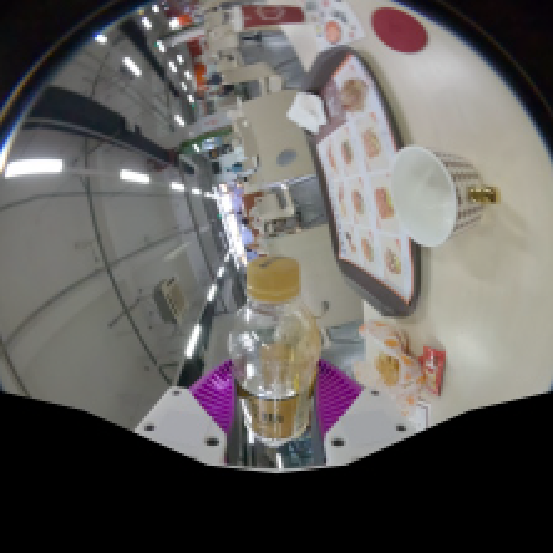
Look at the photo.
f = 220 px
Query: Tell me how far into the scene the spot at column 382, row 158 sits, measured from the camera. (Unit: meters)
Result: 0.223 m
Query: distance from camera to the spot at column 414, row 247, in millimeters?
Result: 221 mm
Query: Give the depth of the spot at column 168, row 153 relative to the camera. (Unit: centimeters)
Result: 524.4 cm
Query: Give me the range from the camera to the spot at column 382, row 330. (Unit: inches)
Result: 12.2 in
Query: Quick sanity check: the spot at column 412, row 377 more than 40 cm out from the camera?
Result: Nope
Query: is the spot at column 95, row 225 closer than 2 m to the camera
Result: Nope
